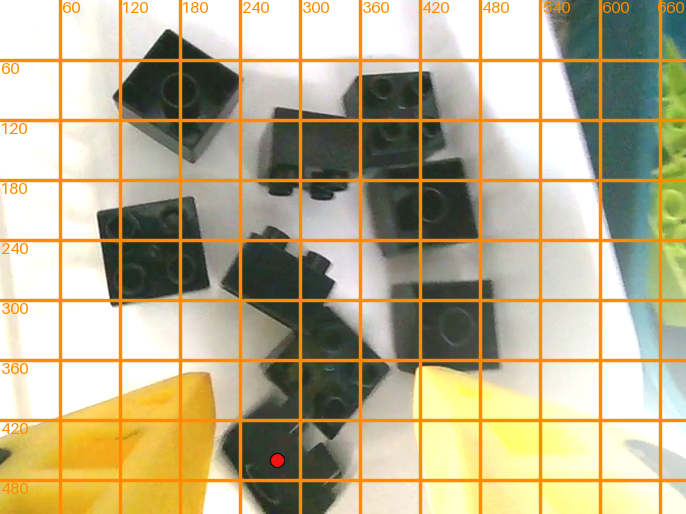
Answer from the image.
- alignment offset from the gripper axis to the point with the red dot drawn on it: left: 11 mm, down: 63 mm
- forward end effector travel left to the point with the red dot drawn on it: 33 mm
